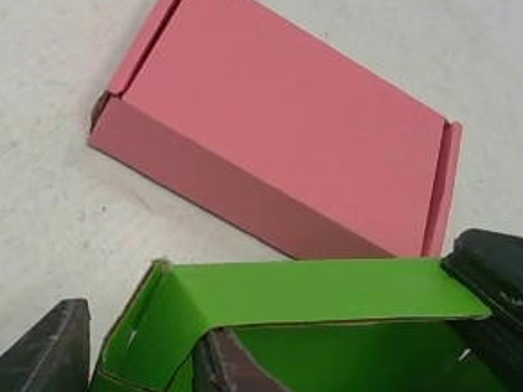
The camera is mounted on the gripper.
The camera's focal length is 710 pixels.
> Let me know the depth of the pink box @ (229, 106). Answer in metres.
Estimated at 0.245 metres.
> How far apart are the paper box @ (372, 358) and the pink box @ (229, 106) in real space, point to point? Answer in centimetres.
The distance is about 10.1 centimetres.
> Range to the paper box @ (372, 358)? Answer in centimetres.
19.2 centimetres, roughly.
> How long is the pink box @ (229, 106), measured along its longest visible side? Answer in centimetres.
I make the pink box @ (229, 106) about 12.9 centimetres.
